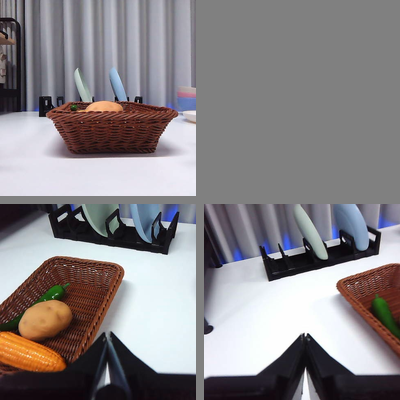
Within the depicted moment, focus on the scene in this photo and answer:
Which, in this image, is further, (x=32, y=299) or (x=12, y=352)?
(x=32, y=299)

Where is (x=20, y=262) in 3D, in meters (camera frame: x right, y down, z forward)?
(-0.232, -0.118, 0.570)

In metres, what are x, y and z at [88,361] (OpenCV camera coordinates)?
(-0.005, 0.028, 0.088)

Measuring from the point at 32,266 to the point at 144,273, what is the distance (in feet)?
1.054

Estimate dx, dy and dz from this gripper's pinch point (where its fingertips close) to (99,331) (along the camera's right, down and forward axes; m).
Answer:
(-0.004, 0.028, 0.235)

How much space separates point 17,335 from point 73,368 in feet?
0.953

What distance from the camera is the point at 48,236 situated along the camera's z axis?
68.3cm

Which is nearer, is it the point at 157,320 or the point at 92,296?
the point at 157,320

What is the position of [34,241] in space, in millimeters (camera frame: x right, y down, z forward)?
(-223, -212, 664)

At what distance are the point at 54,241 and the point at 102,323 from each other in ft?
1.342

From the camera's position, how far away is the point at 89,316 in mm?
377

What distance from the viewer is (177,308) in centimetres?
37.8

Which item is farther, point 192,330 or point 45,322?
point 192,330

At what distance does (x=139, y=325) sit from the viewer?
0.359 metres

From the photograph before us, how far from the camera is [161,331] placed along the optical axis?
34.3cm

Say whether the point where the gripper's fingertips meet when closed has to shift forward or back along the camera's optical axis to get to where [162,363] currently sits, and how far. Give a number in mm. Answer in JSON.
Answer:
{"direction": "forward", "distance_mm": 177}

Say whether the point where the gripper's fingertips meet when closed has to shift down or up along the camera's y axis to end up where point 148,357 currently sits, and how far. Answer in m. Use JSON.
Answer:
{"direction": "down", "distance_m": 0.066}

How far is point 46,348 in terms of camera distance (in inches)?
11.63

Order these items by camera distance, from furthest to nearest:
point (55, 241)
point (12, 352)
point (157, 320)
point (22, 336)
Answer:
point (55, 241) → point (157, 320) → point (22, 336) → point (12, 352)

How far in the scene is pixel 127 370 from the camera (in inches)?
3.13

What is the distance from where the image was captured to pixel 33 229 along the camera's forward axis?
0.745 m

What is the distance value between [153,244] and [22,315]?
0.398 m

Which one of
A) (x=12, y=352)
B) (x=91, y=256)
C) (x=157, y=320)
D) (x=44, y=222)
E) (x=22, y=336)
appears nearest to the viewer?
(x=12, y=352)

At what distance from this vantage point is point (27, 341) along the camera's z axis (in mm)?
300

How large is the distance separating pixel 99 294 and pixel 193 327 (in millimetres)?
203

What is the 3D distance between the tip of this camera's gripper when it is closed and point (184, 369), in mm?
226

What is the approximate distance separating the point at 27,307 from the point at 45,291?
2.34 inches
